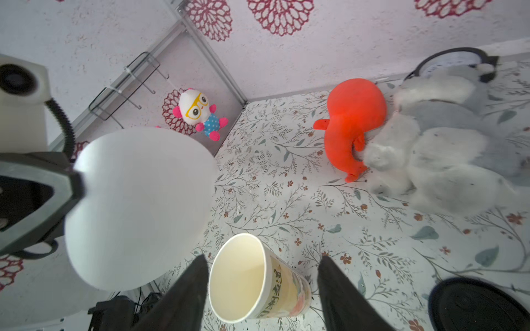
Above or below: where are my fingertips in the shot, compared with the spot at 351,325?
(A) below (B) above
(B)
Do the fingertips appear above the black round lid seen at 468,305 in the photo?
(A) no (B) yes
(B)
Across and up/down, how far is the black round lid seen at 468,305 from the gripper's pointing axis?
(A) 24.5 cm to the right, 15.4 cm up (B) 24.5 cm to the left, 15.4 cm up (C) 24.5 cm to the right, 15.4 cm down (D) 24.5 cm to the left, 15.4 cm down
(C)
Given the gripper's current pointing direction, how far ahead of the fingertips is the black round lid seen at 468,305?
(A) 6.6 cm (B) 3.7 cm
(A)
